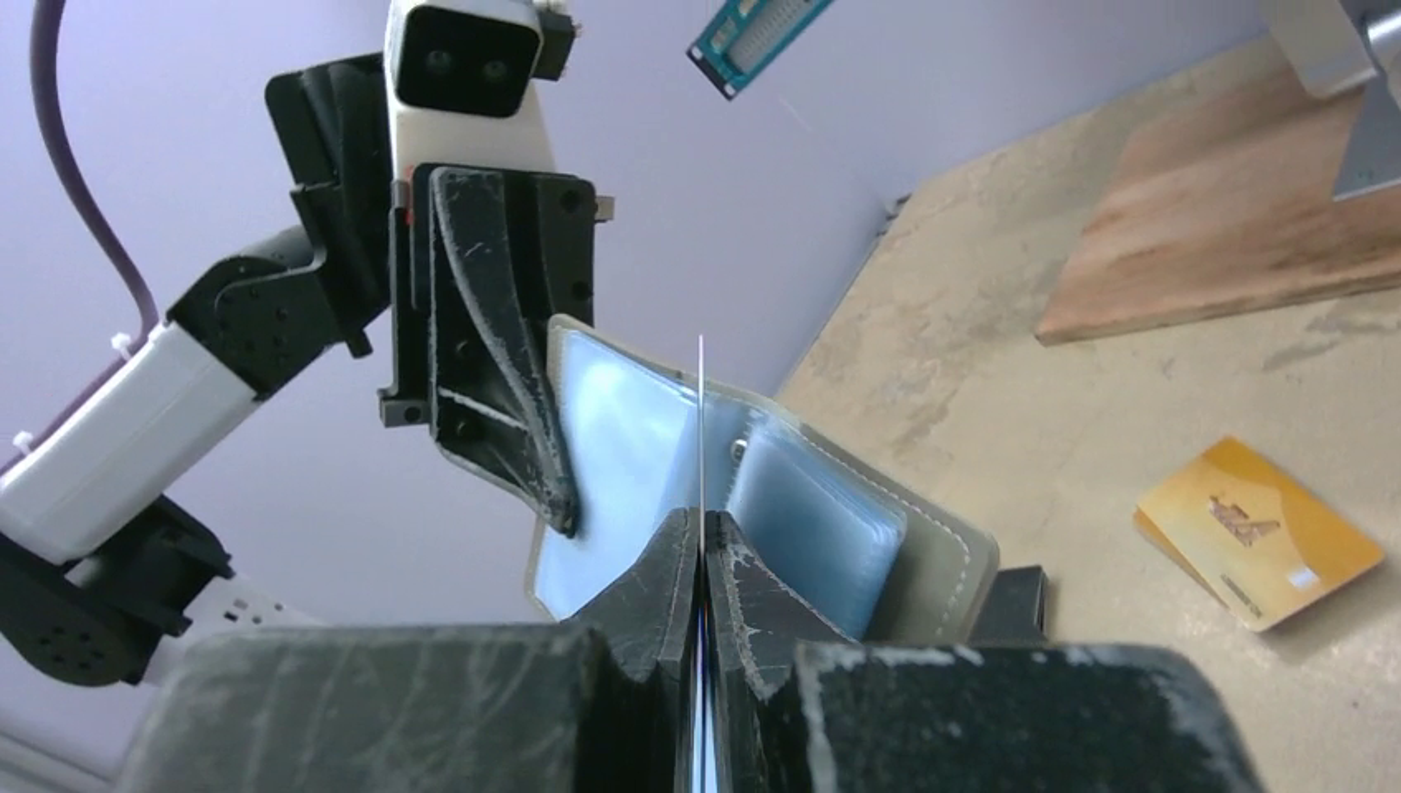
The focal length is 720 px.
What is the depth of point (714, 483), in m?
0.170
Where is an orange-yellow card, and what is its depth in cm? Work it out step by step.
Pixel: (1238, 524)
Endpoints: (1182, 470), (1324, 596)
Size in the image = sqrt((1324 - 1182)**2 + (596 - 470)**2) = 190 px
Physical size ~ 8.7 cm
Distance = focal length * physical size / size in the image = 720 * 8.7 / 190 = 33.0 cm
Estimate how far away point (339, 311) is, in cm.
32.7
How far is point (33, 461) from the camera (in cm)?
36.7
